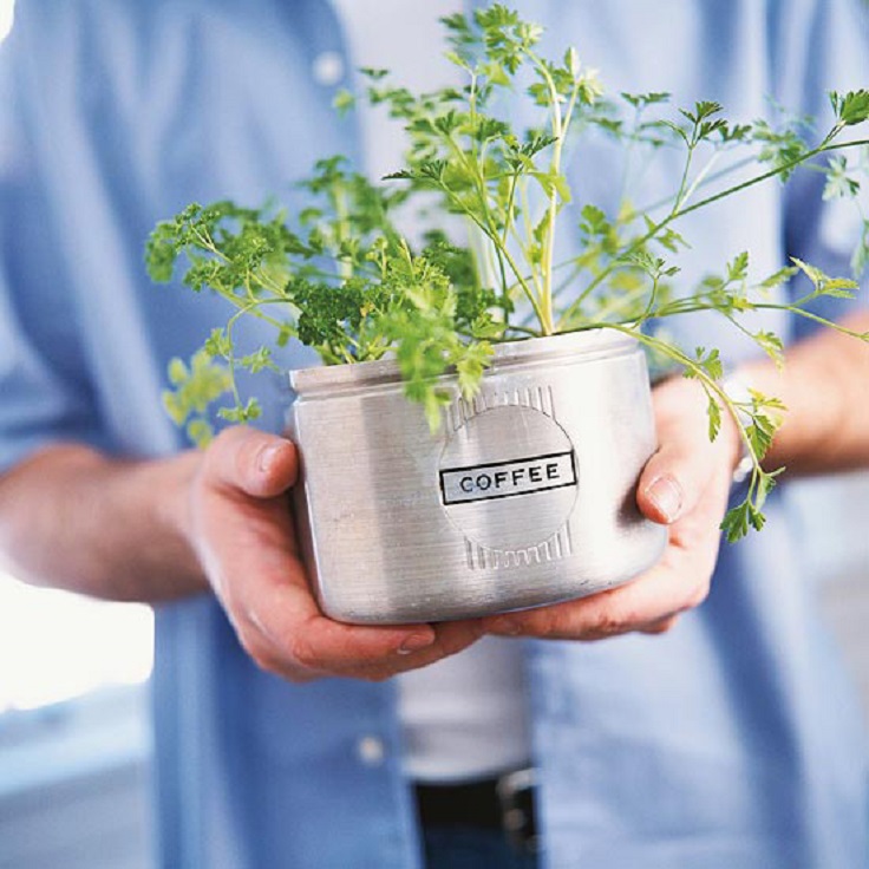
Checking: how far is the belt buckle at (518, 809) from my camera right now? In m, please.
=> around 0.995 m
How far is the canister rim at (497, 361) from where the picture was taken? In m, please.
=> around 0.623 m
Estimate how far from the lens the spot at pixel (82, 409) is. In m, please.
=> around 1.121 m
